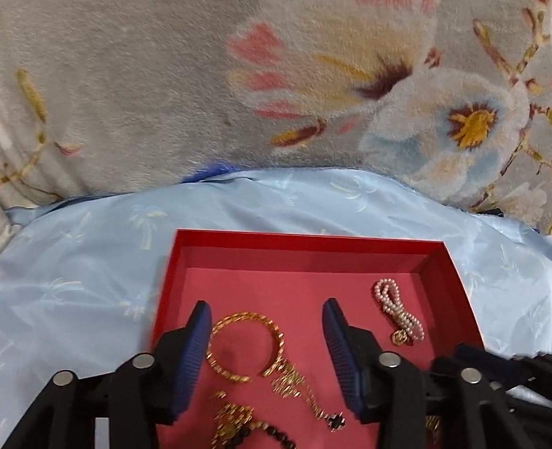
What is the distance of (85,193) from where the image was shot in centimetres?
30.3

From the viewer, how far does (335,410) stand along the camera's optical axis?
17.5 cm

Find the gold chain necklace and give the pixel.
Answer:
(302, 392)

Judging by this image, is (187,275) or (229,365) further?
(187,275)

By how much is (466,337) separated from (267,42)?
294 mm

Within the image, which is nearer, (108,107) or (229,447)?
(229,447)

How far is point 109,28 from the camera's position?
0.563ft

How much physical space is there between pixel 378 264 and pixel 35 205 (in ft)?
1.406

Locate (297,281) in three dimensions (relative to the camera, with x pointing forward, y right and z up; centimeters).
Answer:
(25.2, 2.0, -5.0)

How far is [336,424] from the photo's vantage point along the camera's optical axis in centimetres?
16.6

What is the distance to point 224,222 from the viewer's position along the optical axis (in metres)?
0.283

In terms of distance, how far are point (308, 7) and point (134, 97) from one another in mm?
175

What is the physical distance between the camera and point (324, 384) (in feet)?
0.620

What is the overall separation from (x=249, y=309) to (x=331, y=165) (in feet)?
0.588

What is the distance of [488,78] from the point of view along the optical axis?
20.2 centimetres

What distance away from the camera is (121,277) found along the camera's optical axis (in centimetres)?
23.5

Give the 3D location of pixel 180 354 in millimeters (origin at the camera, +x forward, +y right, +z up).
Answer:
(81, -30, -41)

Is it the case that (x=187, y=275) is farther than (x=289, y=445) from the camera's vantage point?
Yes
